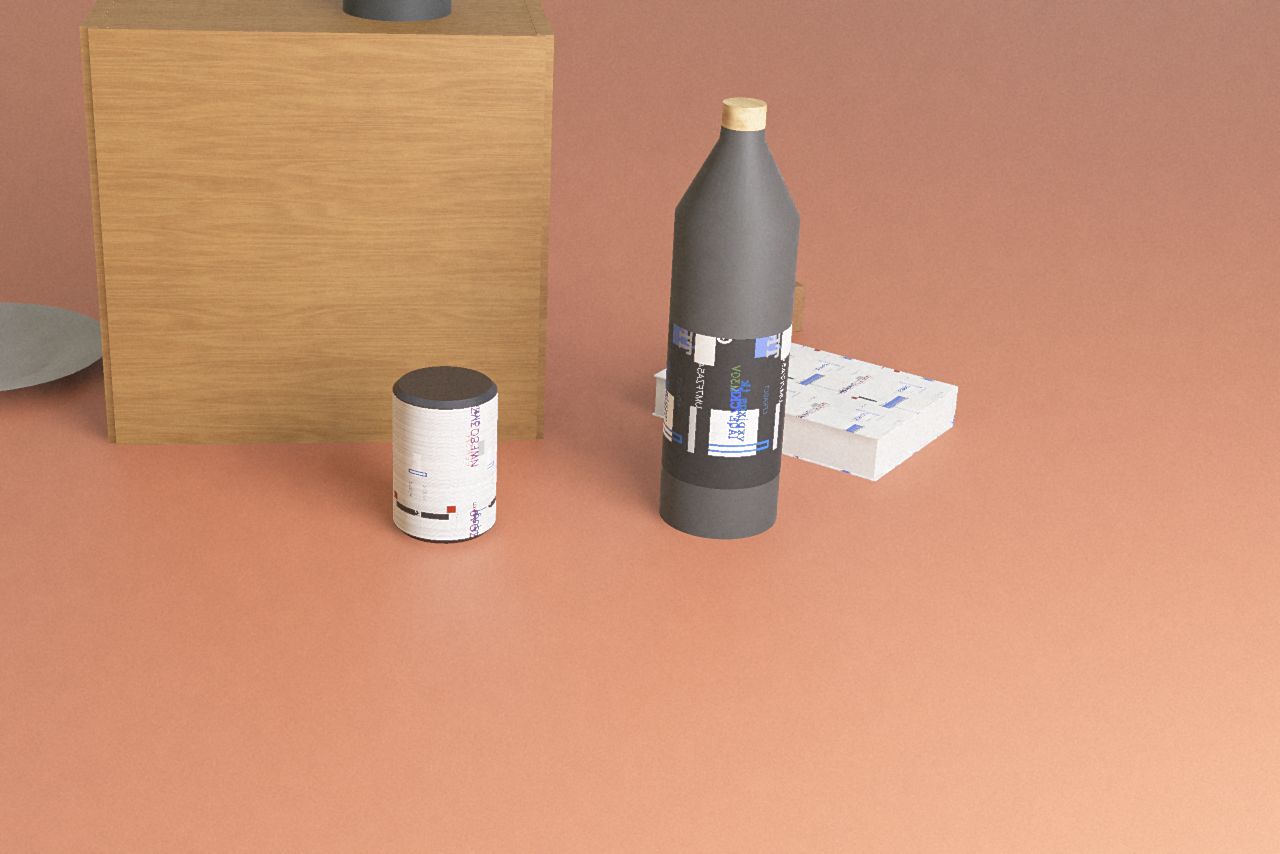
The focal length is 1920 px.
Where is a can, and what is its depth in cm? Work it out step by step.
Location: (444, 454)
Endpoints: (445, 366), (445, 543)
Size in pixels = 543 - 366 = 177 px
Physical size ≈ 12.6 cm
Distance = focal length · physical size / size in pixels = 1920 · 12.6 / 177 = 136.7 cm
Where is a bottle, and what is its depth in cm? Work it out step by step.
Location: (729, 336)
Endpoints: (719, 538), (743, 98)
Size in pixels = √((743 - 719)² + (538 - 98)²) = 441 px
Physical size ≈ 31.6 cm
Distance = focal length · physical size / size in pixels = 1920 · 31.6 / 441 = 137.6 cm
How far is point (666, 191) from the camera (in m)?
2.222
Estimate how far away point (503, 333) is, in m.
1.505
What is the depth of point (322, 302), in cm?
147.6
